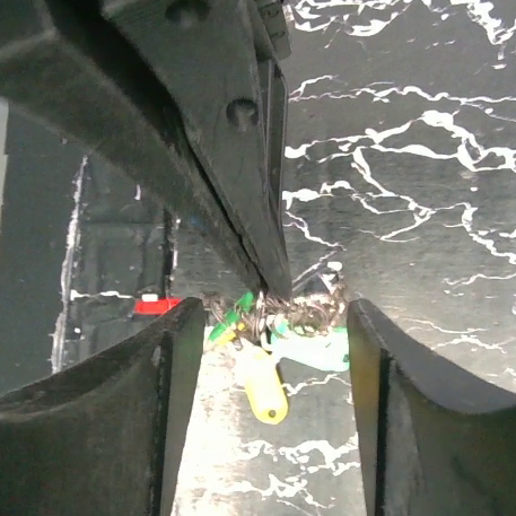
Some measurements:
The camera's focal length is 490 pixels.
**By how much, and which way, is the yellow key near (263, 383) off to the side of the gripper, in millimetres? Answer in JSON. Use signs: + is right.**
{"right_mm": -14}

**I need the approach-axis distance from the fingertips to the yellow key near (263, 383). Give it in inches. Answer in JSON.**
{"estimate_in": 2.1}

